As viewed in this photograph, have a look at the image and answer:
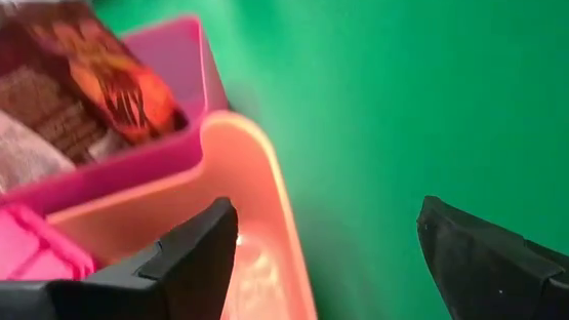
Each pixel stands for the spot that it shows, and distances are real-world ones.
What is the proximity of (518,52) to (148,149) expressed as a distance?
261 millimetres

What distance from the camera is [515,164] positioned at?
0.184m

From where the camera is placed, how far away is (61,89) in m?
0.166

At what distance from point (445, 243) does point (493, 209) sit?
109 millimetres

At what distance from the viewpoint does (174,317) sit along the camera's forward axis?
0.063 meters

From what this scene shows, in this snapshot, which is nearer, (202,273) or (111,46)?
(202,273)

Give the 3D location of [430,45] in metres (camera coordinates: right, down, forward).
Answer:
(0.118, -0.093, 0.263)

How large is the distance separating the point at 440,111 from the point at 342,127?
2.61 inches

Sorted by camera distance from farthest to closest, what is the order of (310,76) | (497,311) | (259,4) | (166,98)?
1. (259,4)
2. (310,76)
3. (166,98)
4. (497,311)

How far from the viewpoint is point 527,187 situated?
17.4 cm

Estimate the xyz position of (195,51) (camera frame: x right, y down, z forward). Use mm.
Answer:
(-68, -83, 255)

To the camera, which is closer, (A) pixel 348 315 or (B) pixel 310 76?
(A) pixel 348 315

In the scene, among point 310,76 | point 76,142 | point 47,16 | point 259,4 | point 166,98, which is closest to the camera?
point 47,16

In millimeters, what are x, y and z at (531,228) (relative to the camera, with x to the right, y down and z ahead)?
(124, 34, 161)

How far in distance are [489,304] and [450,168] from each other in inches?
5.31

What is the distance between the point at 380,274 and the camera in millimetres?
166

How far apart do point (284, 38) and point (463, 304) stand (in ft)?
0.938

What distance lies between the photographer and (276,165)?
0.120m

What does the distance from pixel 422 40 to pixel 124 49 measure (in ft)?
0.735

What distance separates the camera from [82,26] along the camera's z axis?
158mm

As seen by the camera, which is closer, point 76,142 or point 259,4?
point 76,142

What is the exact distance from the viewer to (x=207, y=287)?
79mm

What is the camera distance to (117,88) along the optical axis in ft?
0.613
